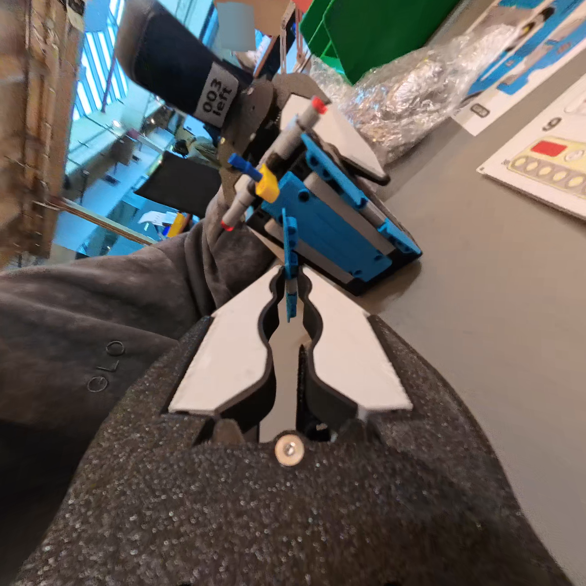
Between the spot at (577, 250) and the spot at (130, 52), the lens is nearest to the spot at (577, 250).
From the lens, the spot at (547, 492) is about 3.4 inches away.
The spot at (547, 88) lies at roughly 5.6 inches from the camera.
